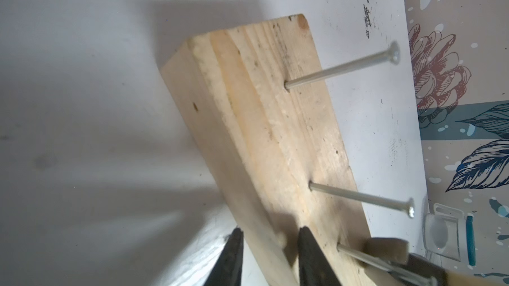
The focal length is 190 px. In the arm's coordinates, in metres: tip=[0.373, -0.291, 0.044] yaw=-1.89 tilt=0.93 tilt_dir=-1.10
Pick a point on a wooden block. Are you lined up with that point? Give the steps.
Wooden block: at (265, 133)
Going straight down, the gripper lands at: (269, 236)
Error right in the picture ≈ -0.012 m
Error up in the picture ≈ 0.048 m
Picture right, in the arm's axes = (cos(yaw), sin(yaw)) = (cos(-1.89), sin(-1.89)) = (-0.314, -0.949)
Picture up, in the arm's axes = (-sin(yaw), cos(yaw)) = (0.949, -0.314)
Move = error right · picture right + error up · picture up = -0.012 · (-0.314, -0.949) + 0.048 · (0.949, -0.314) = (0.049, -0.004) m
Goal = tip + move = (0.373, -0.291) + (0.049, -0.004) = (0.422, -0.295) m
Length of the move = √(0.049² + (-0.004)²) = 0.049 m
Lined up (within 0.02 m)? 0.049 ≥ 0.02, so no
